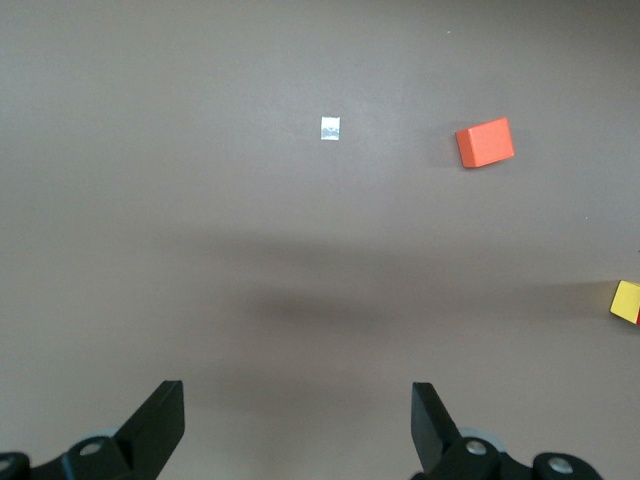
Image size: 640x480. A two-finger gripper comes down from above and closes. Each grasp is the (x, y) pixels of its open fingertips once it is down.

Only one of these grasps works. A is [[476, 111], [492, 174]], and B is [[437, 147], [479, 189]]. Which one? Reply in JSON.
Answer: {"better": "A", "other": "slips"}

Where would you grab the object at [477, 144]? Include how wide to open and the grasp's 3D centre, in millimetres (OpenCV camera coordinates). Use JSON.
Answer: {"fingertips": [[469, 111], [493, 175]], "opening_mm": 87, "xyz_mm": [205, -130, 498]}

